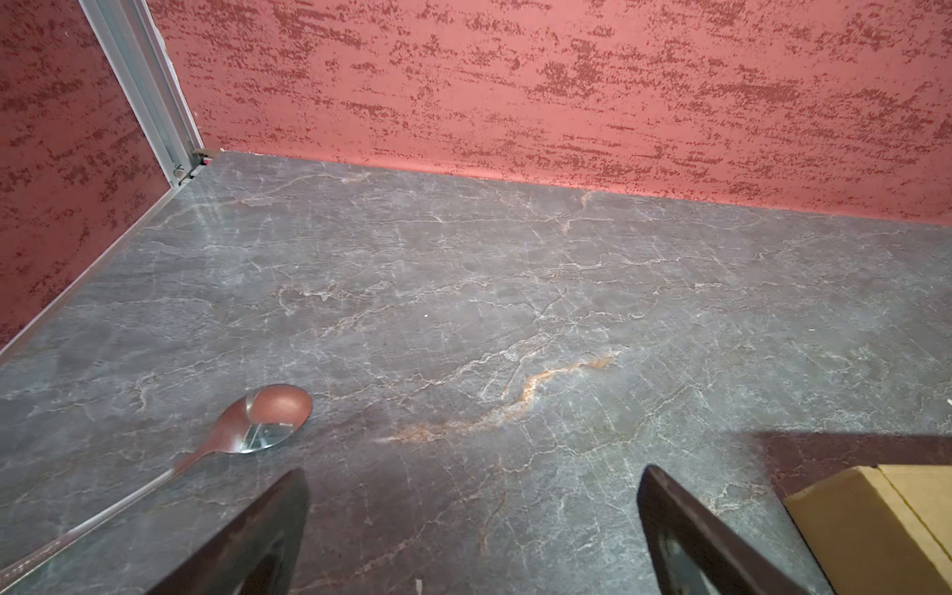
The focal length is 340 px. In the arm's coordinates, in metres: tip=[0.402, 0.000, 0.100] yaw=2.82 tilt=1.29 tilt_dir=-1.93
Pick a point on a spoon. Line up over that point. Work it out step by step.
Spoon: at (266, 416)
Going straight down, the gripper lands at: (443, 565)
Gap right in the picture ≈ -0.102 m
Gap up in the picture ≈ 0.060 m
Picture right, in the arm's axes = (cos(yaw), sin(yaw)) = (cos(2.82), sin(2.82)) = (-0.949, 0.316)
Picture up, in the arm's axes = (-sin(yaw), cos(yaw)) = (-0.316, -0.949)
Move = gap right × picture right + gap up × picture up = -0.102 × (-0.949, 0.316) + 0.060 × (-0.316, -0.949) = (0.078, -0.089) m
Goal = tip + move = (0.402, 0.000) + (0.078, -0.089) = (0.480, -0.089) m
Length of the move = √(0.078² + (-0.089)²) = 0.118 m
Lined up already (within 0.02 m)? 0.118 ≥ 0.02, so no
